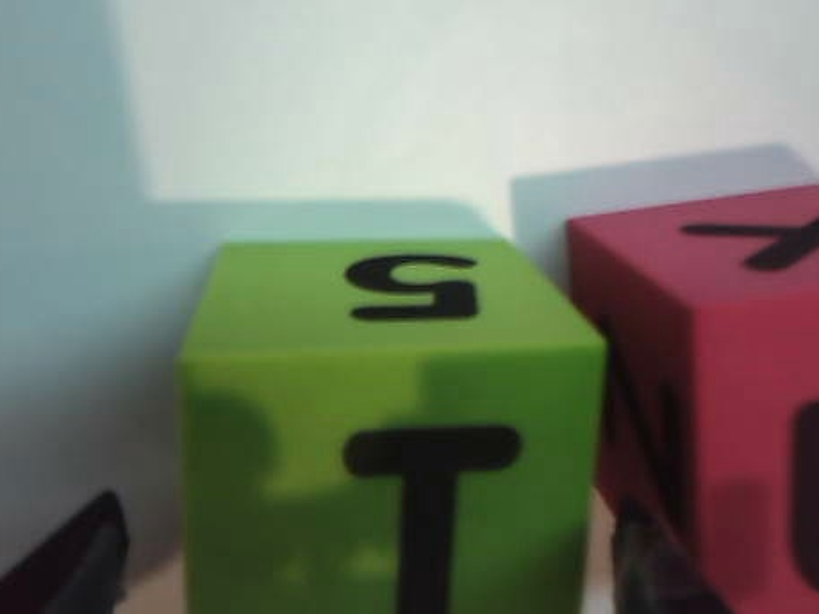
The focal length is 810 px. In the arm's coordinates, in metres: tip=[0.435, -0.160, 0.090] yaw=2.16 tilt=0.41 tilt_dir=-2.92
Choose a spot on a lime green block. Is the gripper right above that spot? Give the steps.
Lime green block: pixel (391, 397)
Spot straight below the gripper: (365, 520)
Gap right in the picture: about 0.003 m
Gap up in the picture: about 0.016 m
Picture right, in the arm's axes = (cos(yaw), sin(yaw)) = (cos(2.16), sin(2.16)) = (-0.556, 0.831)
Picture up, in the arm's axes = (-sin(yaw), cos(yaw)) = (-0.831, -0.556)
Move = gap right * picture right + gap up * picture up = 0.003 * (-0.556, 0.831) + 0.016 * (-0.831, -0.556) = (-0.015, -0.006) m
New position = tip + move = (0.435, -0.160) + (-0.015, -0.006) = (0.420, -0.166) m
Distance to move = sqrt((-0.015)^2 + (-0.006)^2) = 0.016 m
Lined up (within 0.02 m)? 0.016 < 0.02, so yes
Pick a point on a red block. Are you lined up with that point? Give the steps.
Red block: pixel (805, 400)
Spot straight below the gripper: (365, 520)
Gap right in the picture: about 0.056 m
Gap up in the picture: about 0.013 m
Picture right, in the arm's axes = (cos(yaw), sin(yaw)) = (cos(2.16), sin(2.16)) = (-0.556, 0.831)
Picture up, in the arm's axes = (-sin(yaw), cos(yaw)) = (-0.831, -0.556)
Move = gap right * picture right + gap up * picture up = 0.056 * (-0.556, 0.831) + 0.013 * (-0.831, -0.556) = (-0.042, 0.039) m
New position = tip + move = (0.435, -0.160) + (-0.042, 0.039) = (0.393, -0.121) m
Distance to move = sqrt((-0.042)^2 + 0.039^2) = 0.057 m
Lined up (within 0.02 m)? 0.057 >= 0.02, so no
